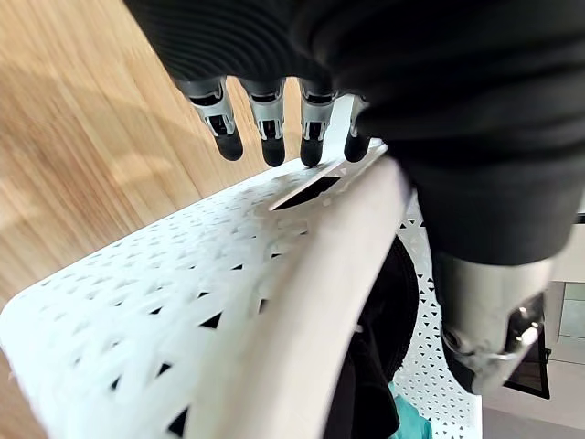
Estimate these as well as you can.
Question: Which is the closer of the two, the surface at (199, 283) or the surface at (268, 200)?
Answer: the surface at (199, 283)

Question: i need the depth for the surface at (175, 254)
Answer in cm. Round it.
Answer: 10 centimetres

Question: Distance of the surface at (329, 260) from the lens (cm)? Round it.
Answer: 6 centimetres

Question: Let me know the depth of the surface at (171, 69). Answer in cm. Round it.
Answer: 8 centimetres

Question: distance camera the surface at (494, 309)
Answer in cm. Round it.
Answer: 7 centimetres

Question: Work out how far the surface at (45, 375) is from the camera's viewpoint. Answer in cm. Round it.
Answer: 7 centimetres

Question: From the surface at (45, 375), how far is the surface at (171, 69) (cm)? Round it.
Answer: 9 centimetres

